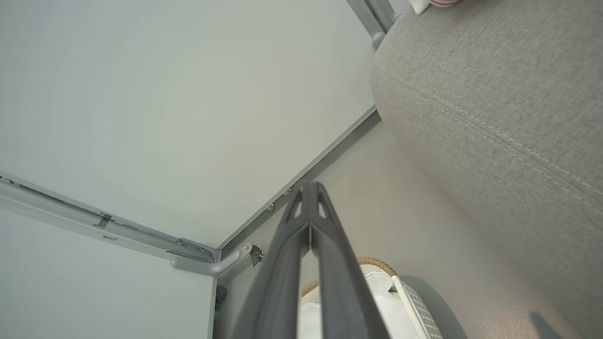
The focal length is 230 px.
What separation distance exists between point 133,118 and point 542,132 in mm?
811

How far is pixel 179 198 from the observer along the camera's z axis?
0.83 m

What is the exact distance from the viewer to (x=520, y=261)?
0.700 ft

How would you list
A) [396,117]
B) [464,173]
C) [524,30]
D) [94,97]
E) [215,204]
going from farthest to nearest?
1. [215,204]
2. [94,97]
3. [396,117]
4. [464,173]
5. [524,30]

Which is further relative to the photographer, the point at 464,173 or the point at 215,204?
the point at 215,204

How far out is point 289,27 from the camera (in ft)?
1.83

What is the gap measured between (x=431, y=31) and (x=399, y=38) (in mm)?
60

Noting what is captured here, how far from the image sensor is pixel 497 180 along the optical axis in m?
0.19

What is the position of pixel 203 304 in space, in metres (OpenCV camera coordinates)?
(-0.363, 0.427, 0.828)

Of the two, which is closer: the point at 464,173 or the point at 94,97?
the point at 464,173

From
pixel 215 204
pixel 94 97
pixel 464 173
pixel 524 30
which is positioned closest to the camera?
pixel 524 30

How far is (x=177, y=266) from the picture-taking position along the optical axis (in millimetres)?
838

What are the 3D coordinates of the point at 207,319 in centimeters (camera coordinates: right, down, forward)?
(-33.7, 47.0, 80.6)

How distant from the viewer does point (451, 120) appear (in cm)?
22.4

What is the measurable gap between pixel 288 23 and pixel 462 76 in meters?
0.49

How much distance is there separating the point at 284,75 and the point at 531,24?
1.781 ft

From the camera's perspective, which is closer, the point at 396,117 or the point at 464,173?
the point at 464,173

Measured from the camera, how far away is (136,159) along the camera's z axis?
706 millimetres

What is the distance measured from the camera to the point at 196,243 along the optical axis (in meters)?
1.00

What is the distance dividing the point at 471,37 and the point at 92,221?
104.2cm

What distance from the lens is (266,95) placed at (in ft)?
2.14

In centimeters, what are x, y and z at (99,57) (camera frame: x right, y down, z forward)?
(-48.2, -30.9, 51.8)

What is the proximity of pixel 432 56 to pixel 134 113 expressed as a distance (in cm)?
71.3
